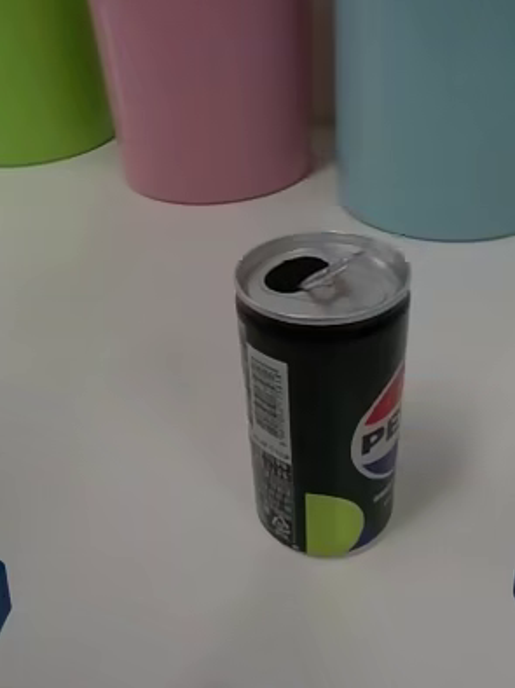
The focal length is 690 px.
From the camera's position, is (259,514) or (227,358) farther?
(227,358)

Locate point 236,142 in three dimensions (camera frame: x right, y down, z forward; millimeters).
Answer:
(-14, -137, 475)

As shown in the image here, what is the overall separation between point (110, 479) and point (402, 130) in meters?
0.260

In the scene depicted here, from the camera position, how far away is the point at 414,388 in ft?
1.034

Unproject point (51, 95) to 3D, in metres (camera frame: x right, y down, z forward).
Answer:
(-0.166, -0.200, 0.560)

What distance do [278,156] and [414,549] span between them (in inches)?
12.95

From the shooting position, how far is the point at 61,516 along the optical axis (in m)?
0.264

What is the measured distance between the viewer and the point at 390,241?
0.434 metres

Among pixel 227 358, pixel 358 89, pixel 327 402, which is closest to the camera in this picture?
pixel 327 402

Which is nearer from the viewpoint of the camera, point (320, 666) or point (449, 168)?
point (320, 666)

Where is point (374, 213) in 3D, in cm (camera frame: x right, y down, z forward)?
(7.5, -8.3, 44.4)

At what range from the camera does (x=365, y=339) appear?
0.189 m

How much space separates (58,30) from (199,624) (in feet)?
1.576

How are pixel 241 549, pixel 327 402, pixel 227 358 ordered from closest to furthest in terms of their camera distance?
pixel 327 402 < pixel 241 549 < pixel 227 358

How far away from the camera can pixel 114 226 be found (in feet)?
1.560

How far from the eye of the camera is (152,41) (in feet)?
1.442

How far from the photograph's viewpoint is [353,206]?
458 millimetres

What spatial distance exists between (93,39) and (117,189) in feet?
0.436

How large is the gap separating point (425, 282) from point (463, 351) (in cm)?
6.9

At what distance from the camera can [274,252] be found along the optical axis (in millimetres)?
220

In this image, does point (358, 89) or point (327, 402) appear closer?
point (327, 402)

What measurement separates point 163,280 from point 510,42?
0.227 metres

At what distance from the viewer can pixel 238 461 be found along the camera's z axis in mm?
283
